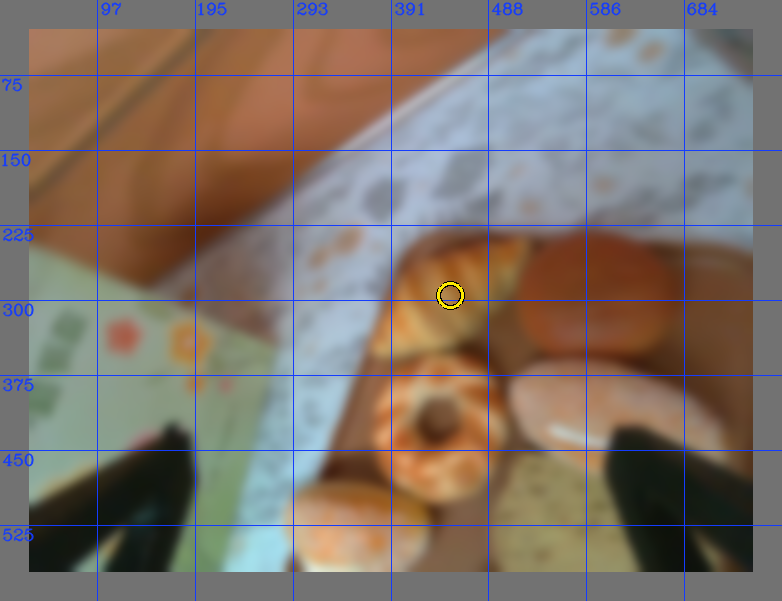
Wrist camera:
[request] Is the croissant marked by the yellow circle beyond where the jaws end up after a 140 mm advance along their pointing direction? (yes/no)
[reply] Yes.
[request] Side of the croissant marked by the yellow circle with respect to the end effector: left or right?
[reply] right
